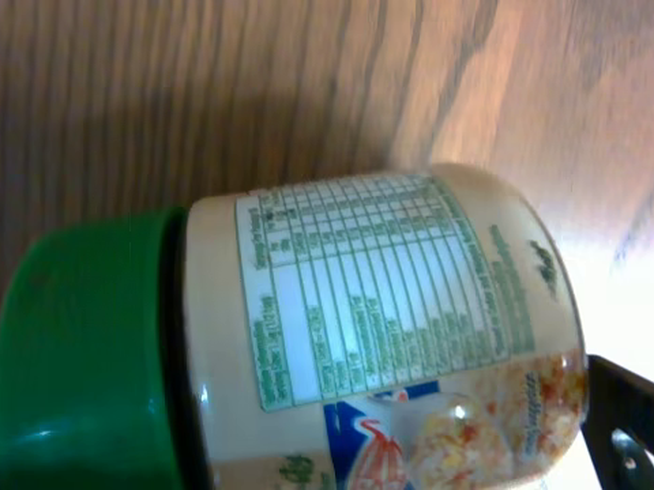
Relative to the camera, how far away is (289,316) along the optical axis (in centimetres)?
6.7

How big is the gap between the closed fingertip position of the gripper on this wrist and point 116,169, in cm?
8.1

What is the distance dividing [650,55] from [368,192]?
4.45 inches

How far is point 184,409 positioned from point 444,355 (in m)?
0.04

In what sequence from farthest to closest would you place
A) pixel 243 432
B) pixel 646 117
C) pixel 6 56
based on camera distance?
pixel 646 117 → pixel 6 56 → pixel 243 432

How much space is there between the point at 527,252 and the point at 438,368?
26 mm

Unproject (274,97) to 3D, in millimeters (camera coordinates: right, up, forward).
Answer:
(-14, 39, 117)

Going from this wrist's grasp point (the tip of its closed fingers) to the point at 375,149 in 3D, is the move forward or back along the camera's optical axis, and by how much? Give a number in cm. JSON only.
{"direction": "forward", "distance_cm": 2.9}

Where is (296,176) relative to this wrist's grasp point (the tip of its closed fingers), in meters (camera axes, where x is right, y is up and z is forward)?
(-0.011, 0.053, 0.028)

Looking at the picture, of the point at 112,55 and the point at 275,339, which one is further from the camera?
the point at 112,55

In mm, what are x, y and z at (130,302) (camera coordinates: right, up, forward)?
(-30, -9, 68)

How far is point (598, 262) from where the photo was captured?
0.461 ft

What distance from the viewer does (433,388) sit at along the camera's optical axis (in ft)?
0.22

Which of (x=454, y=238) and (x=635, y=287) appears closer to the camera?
(x=454, y=238)

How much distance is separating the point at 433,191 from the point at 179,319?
0.162 ft

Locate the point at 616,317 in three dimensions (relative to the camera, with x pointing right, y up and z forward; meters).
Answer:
(0.098, -0.025, 0.145)

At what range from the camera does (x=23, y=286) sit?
72 mm

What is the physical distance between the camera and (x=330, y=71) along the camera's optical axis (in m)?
0.12

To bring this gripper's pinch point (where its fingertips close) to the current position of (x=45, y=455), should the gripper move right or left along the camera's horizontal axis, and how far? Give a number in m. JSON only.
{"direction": "left", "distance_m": 0.041}

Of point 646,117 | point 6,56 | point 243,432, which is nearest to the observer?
point 243,432

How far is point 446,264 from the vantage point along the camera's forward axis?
0.07 metres

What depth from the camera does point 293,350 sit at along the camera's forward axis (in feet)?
0.21

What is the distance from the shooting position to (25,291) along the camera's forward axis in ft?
0.23

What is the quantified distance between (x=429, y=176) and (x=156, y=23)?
0.08 meters

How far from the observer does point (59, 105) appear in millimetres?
111

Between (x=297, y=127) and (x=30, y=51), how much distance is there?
0.07 meters
